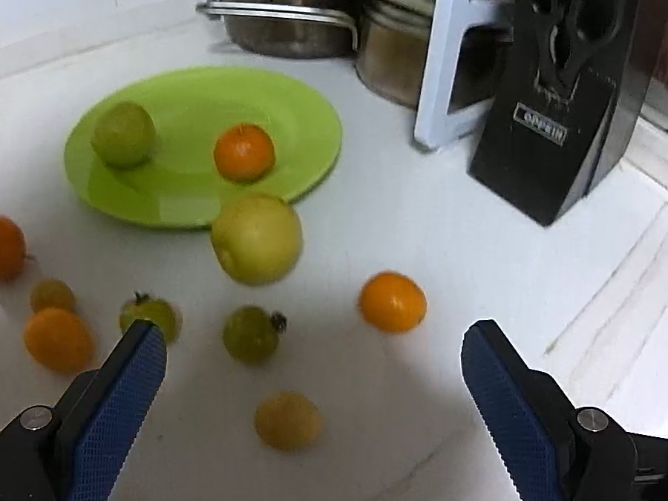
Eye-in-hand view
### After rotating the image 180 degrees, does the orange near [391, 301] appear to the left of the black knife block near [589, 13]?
no

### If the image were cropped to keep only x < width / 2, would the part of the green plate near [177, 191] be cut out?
no

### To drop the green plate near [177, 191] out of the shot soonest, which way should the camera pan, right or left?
right

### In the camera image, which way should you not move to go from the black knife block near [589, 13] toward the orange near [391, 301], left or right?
right

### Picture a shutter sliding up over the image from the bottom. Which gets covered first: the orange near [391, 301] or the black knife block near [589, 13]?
the orange

